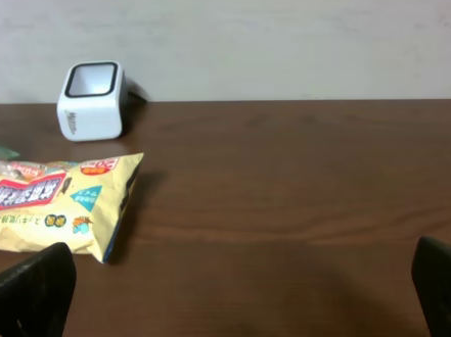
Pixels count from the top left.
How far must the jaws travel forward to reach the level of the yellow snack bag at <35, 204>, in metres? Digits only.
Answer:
0.190
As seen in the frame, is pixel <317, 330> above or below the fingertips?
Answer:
below
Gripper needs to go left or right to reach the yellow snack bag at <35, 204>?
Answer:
left
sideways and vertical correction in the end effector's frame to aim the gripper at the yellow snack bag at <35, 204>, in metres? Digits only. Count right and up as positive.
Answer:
-0.193, -0.104
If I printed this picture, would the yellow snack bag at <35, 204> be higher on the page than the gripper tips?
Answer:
yes
